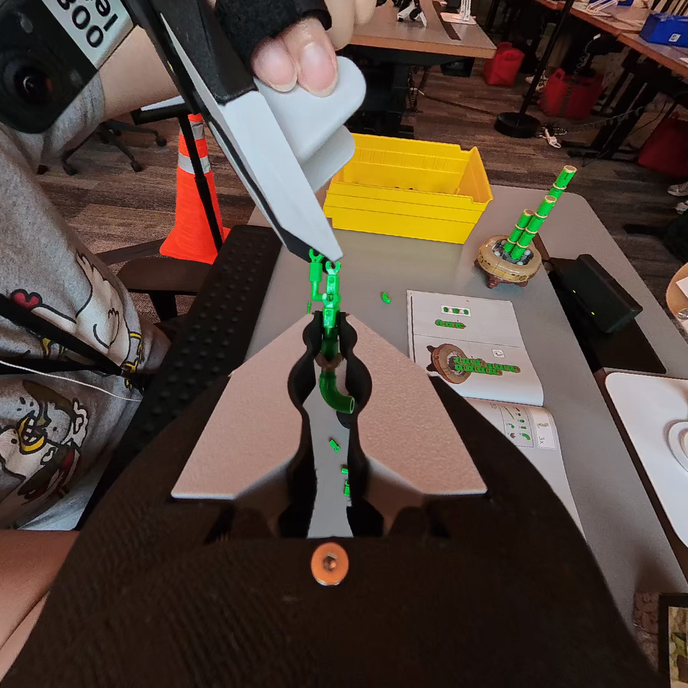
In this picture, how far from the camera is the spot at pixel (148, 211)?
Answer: approx. 180.2 cm
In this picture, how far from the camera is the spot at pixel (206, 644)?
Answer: approx. 4.2 cm
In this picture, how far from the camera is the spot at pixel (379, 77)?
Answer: approx. 171.0 cm
